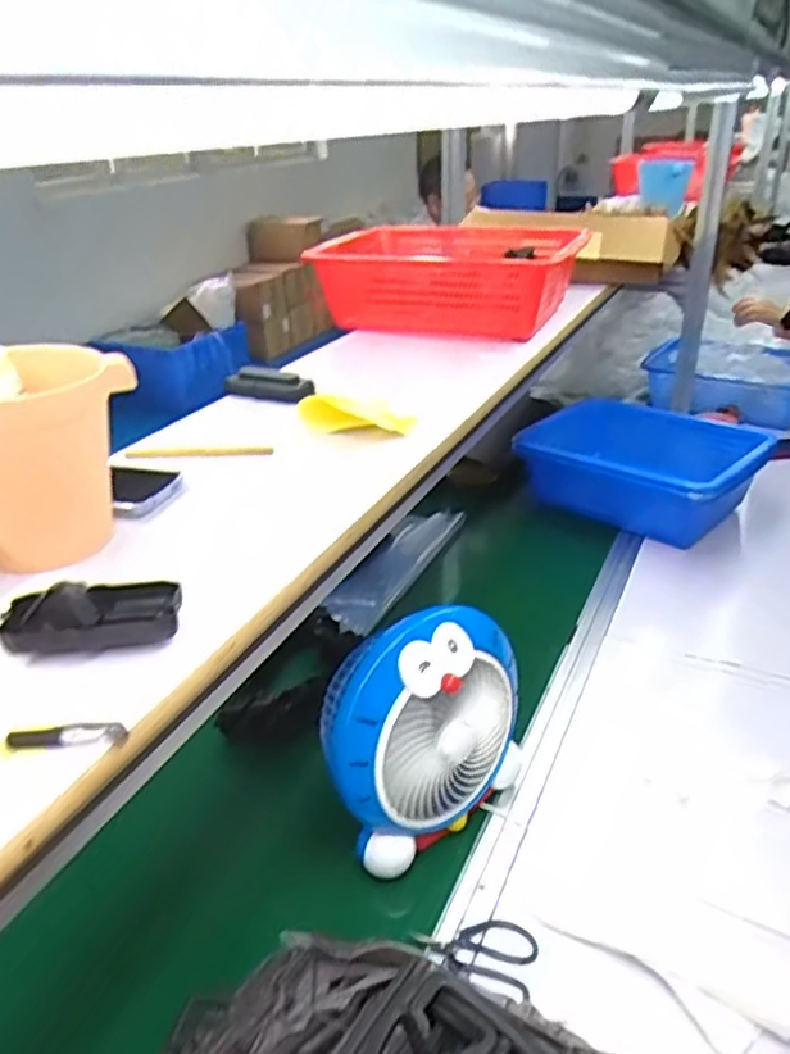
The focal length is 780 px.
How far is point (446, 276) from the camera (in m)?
1.22
